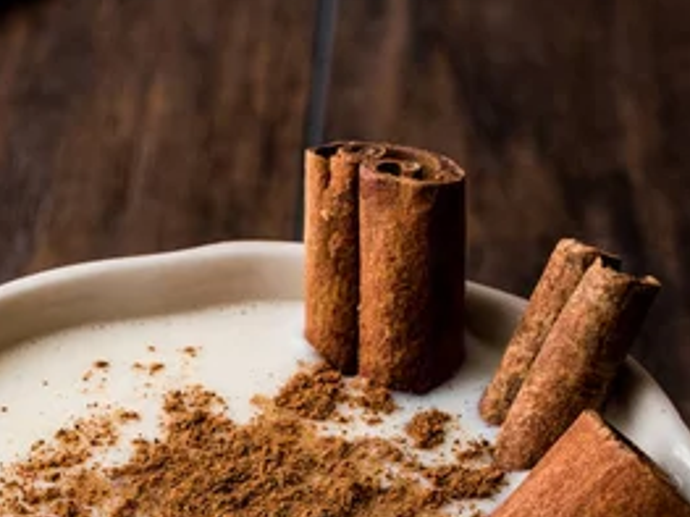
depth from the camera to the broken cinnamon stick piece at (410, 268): 31.5 cm
